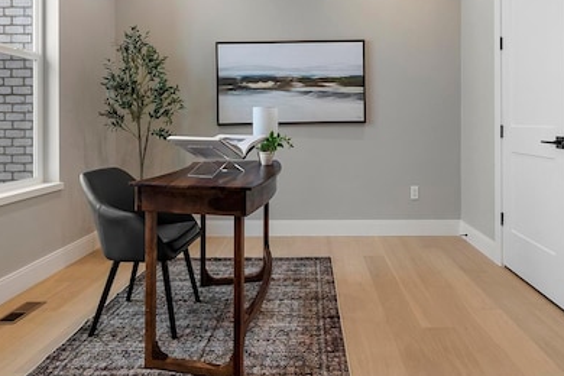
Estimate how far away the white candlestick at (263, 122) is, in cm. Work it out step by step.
Endpoints: (261, 106), (261, 138)
Actual size ≈ 17.6 cm
Size in pixels = 138 − 106 = 32 px
Focal length ≈ 510 px
Distance = focal length × actual size ÷ size in pixels = 510 × 17.6 ÷ 32 = 280.5 cm
